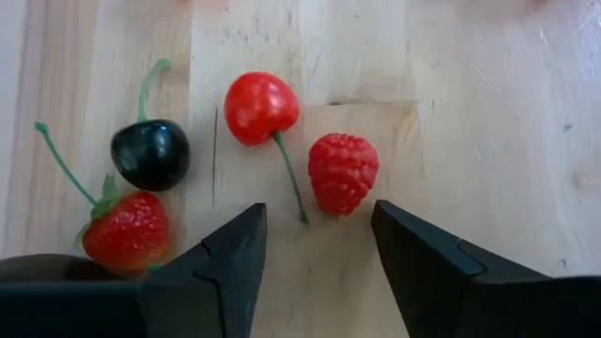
How far should the jaws open to grab the red raspberry?
22 mm
I'm wondering how far the strawberry at <127, 230> is from the black cherry at <150, 153>.
26 mm
The red cherry at <261, 106> and the red raspberry at <343, 173>: distance?
35 mm
